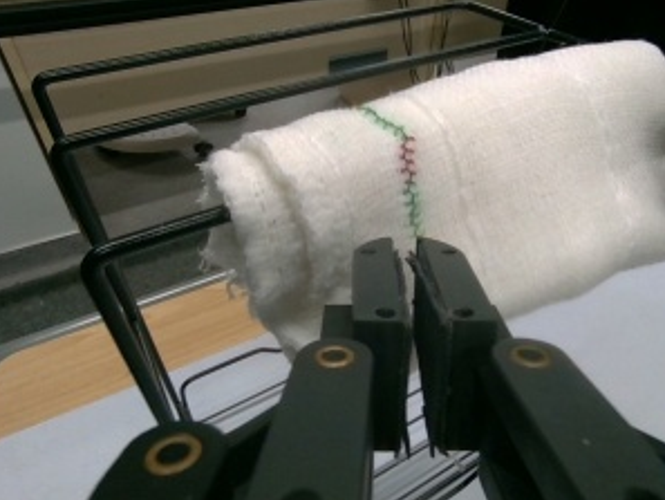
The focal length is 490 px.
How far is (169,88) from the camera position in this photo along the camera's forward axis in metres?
1.297

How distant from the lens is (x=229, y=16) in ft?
4.143

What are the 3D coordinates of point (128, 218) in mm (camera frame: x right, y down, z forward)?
(-628, -97, 1529)

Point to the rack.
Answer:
(104, 285)

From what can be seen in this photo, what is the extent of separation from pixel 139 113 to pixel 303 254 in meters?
1.326

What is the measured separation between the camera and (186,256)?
1.429 metres

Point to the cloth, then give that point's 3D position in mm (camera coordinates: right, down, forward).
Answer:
(462,193), at (33, -14, 122)

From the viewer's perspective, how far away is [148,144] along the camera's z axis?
169.1cm

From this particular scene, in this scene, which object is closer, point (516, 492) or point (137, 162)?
point (516, 492)

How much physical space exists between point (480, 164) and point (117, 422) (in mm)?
335

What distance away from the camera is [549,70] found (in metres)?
0.142

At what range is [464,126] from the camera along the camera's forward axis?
12.7 centimetres

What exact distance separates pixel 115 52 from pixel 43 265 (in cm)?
61.0

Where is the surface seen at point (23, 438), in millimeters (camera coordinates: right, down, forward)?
(-215, 131, 346)

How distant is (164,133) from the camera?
1.719 m

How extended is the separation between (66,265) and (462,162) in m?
1.470

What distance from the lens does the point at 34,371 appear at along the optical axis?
41.2cm

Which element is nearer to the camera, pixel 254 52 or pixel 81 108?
pixel 81 108
